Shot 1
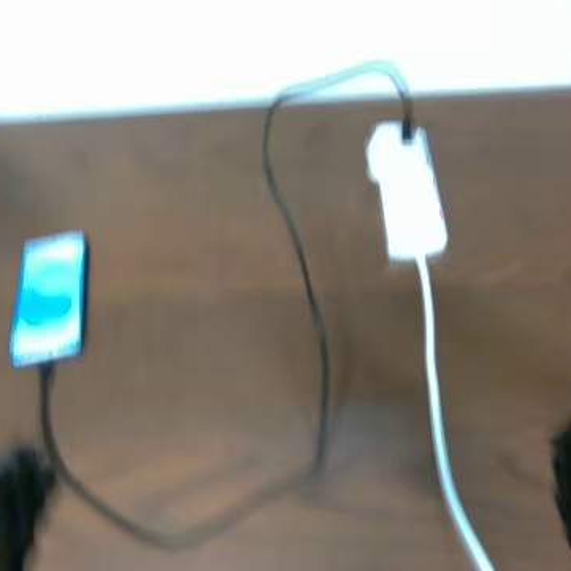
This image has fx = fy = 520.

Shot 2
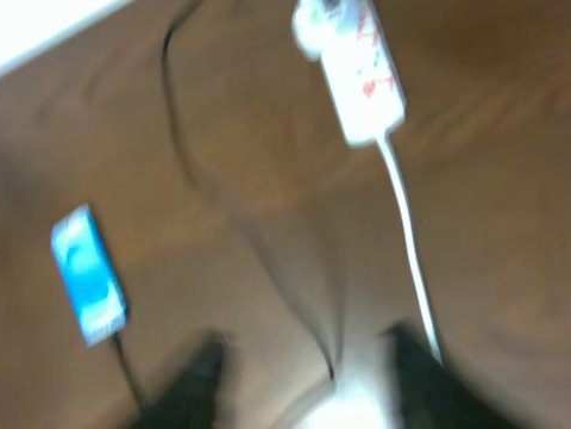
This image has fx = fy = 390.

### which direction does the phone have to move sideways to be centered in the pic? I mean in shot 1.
Right.

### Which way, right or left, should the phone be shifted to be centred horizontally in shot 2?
Right.

